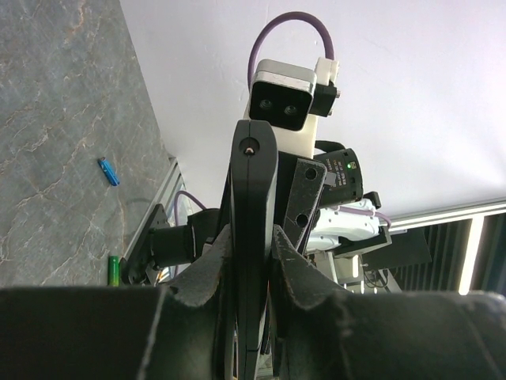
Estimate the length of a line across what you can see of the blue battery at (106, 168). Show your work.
Actual span: about 4.1 cm
Opposite edges: (101, 158), (116, 185)
Apparent span = sqrt((116 - 101)^2 + (185 - 158)^2) = 31 px
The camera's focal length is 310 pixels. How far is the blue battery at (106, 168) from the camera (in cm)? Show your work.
Depth = focal length * actual span / apparent span = 310 * 4.1 / 31 = 41.0 cm
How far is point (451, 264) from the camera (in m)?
3.123
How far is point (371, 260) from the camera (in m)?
1.015
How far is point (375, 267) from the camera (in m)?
1.007
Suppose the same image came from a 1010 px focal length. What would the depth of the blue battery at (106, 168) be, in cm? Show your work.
Depth = focal length * actual span / apparent span = 1010 * 4.1 / 31 = 133.6 cm
